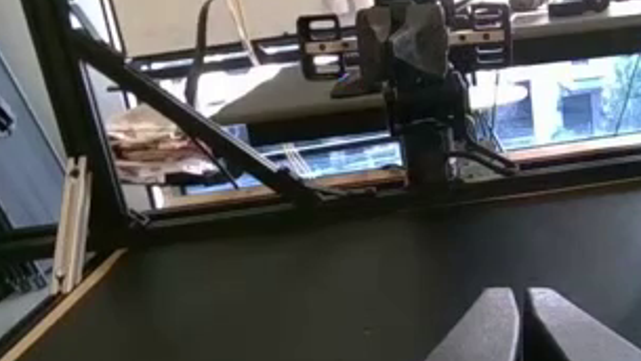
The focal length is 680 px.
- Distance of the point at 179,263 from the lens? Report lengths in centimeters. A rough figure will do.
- The depth is 73 centimeters.
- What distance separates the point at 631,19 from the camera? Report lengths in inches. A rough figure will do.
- 42 inches from the camera.
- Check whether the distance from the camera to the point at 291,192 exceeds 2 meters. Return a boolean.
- false
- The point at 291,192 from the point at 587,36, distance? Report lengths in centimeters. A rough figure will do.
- The distance is about 63 centimeters.
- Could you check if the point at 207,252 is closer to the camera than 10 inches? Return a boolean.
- false
